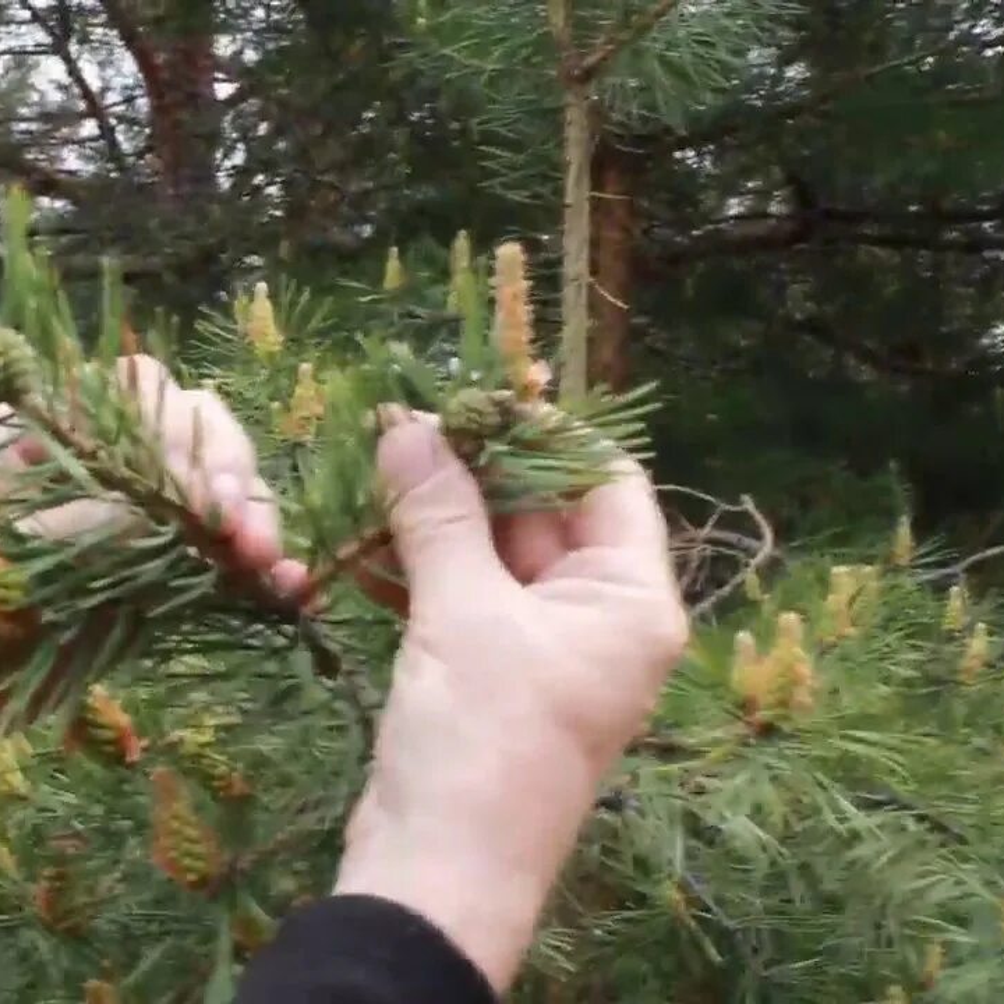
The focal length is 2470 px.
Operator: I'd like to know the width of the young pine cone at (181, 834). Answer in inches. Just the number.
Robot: 0.9
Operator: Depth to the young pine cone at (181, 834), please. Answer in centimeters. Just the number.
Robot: 91.8
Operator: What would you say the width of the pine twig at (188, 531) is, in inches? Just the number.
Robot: 0.3
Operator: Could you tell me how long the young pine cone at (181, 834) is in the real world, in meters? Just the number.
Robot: 0.048
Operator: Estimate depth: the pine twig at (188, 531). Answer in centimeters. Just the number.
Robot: 77.9
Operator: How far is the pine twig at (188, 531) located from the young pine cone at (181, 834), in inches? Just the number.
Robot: 7.1
